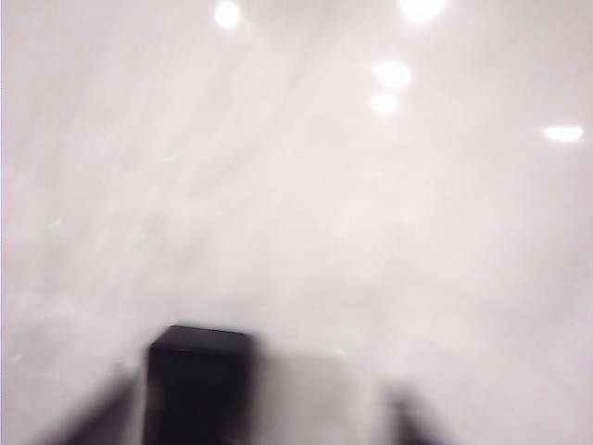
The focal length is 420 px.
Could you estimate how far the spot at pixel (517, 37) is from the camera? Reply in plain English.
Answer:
That's 0.234 meters.
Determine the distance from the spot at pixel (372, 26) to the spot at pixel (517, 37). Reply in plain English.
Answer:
0.080 meters or so.
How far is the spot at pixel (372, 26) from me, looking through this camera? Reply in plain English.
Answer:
The depth is 0.240 meters.
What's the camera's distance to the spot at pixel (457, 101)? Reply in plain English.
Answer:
Close to 0.238 meters.
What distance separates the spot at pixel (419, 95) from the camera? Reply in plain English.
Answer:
The camera is 0.240 meters from the spot at pixel (419, 95).
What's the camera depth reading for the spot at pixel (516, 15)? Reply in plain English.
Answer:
The spot at pixel (516, 15) sits about 0.234 meters away.
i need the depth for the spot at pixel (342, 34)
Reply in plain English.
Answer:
Somewhere near 0.241 meters.
